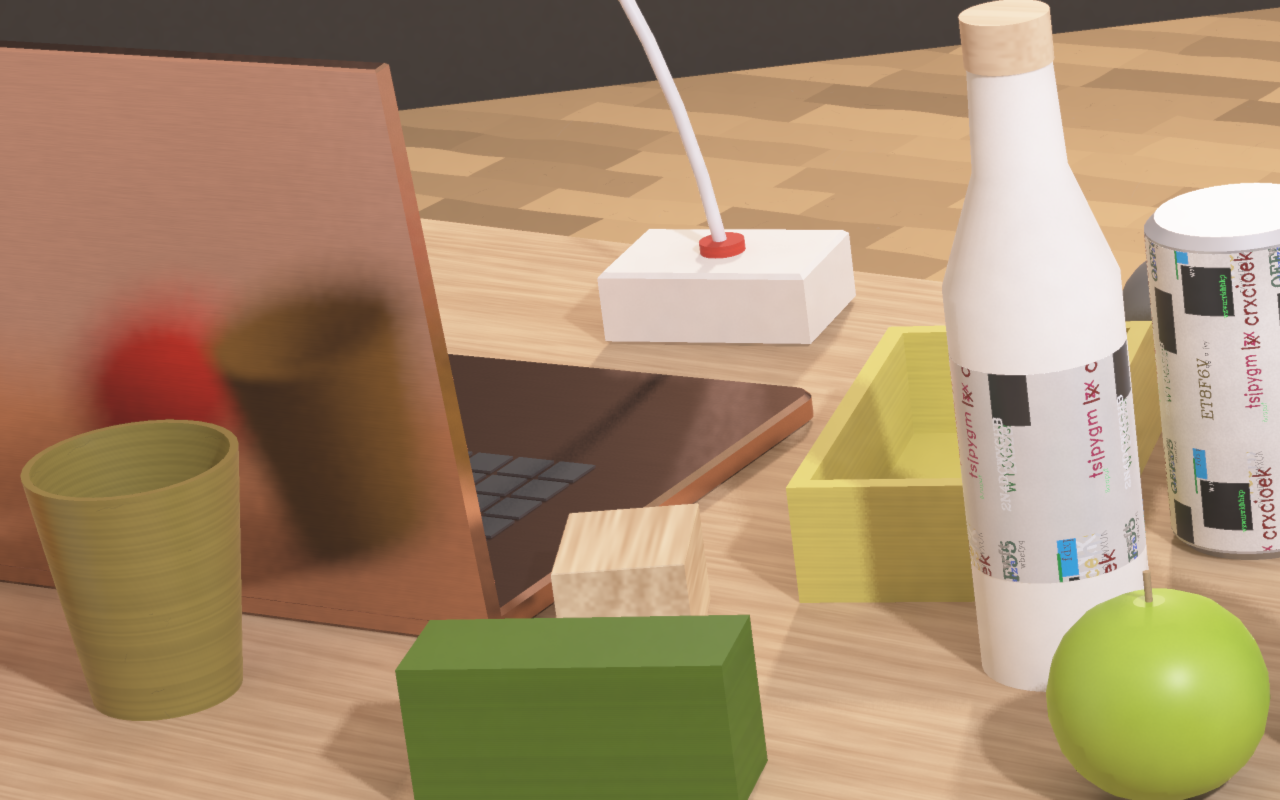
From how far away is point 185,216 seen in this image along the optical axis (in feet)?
5.861

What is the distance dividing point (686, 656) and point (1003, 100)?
0.210 m

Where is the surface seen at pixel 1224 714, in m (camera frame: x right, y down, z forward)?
(0.184, 0.099, 1.582)

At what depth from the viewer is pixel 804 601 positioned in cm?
180.7

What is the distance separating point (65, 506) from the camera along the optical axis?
174.5 centimetres

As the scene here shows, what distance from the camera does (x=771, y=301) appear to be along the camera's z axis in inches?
81.12

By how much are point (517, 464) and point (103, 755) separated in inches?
9.90

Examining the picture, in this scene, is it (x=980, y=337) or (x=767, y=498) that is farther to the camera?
(x=767, y=498)

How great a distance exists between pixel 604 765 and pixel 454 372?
1.399 ft

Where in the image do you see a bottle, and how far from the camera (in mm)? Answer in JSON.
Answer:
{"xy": [1036, 363], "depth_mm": 1665}

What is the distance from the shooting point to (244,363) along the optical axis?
1803 mm

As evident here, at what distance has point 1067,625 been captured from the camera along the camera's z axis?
1.697 metres

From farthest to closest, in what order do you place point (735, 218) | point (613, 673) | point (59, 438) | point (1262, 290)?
point (735, 218) > point (59, 438) > point (1262, 290) > point (613, 673)

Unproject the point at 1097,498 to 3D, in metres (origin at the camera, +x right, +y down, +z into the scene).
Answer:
(0.153, 0.033, 1.685)

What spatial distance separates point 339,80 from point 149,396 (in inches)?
6.91

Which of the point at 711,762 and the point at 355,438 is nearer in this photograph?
the point at 711,762

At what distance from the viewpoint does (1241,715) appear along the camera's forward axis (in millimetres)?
1586

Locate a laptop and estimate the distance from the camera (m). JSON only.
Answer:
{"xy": [306, 341], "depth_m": 1.783}

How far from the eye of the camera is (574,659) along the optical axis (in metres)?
1.646
